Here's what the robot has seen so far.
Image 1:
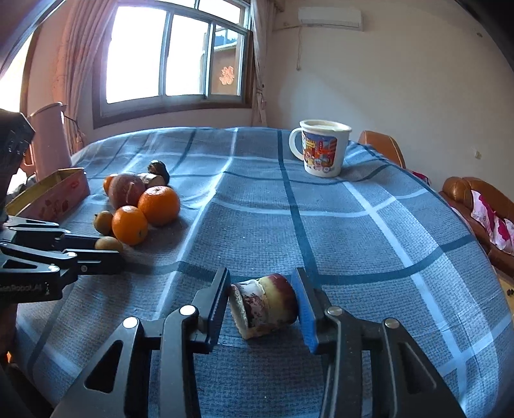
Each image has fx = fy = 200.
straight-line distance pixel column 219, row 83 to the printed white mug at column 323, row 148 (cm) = 202
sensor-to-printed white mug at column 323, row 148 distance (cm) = 31
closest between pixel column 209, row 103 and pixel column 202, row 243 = pixel column 202, row 243
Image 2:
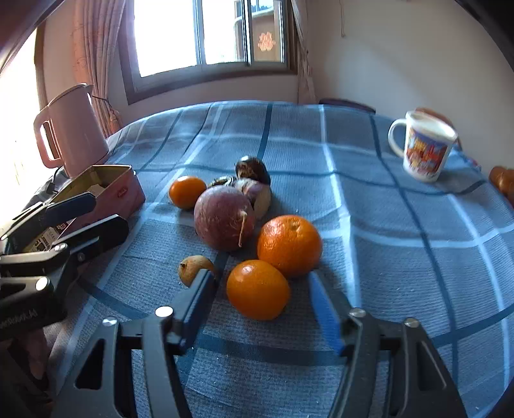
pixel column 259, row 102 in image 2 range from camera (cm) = 35
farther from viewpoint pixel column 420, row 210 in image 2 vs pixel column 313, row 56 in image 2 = pixel column 313, row 56 in image 2
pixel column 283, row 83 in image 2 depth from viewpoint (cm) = 169
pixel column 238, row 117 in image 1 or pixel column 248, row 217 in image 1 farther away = pixel column 238, row 117 in image 1
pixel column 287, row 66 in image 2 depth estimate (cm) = 166
